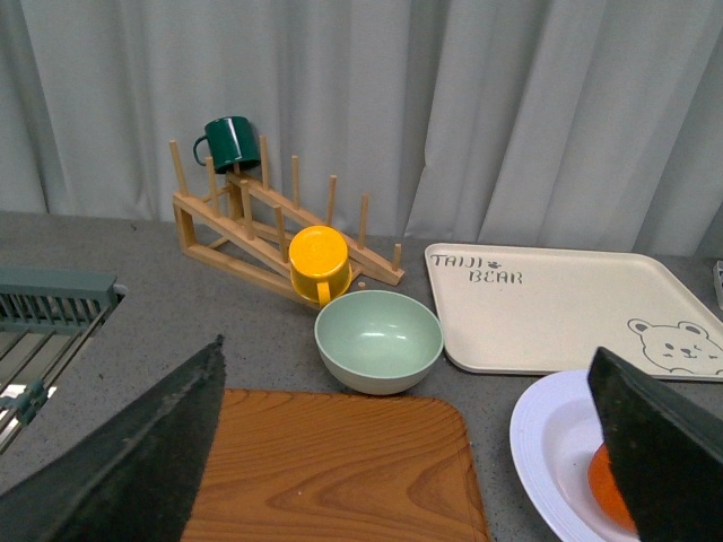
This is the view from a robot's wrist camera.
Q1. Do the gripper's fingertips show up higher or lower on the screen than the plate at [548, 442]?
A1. The gripper's fingertips are higher in the 2D image.

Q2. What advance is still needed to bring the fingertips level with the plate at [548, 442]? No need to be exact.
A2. For the fingertips to be even with the plate at [548, 442], the arm must advance 207 millimeters.

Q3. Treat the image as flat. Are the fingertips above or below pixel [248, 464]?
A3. The fingertips appear above pixel [248, 464] in the image.

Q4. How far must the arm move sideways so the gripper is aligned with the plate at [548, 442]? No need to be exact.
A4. For the fingers to line up with the plate at [548, 442], the hand should shift 165 millimeters right.

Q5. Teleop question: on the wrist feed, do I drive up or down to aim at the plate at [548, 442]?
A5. The gripper, to aim squarely at the plate at [548, 442], must move in the image down.

